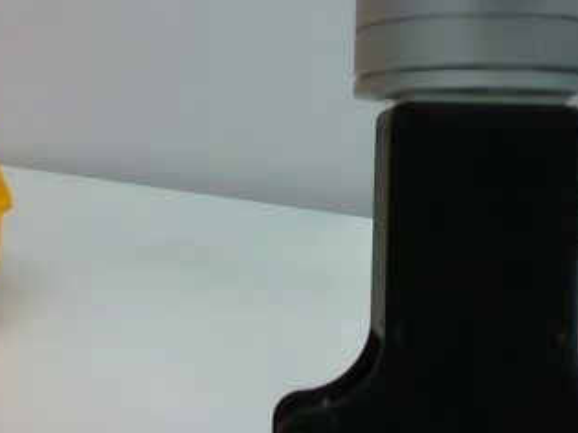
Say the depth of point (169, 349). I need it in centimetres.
51.8cm
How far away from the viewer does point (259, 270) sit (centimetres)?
64.5cm
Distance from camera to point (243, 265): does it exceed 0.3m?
yes
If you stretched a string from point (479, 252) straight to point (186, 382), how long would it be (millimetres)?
285mm
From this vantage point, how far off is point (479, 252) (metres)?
0.220m
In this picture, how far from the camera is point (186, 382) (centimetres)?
48.5cm
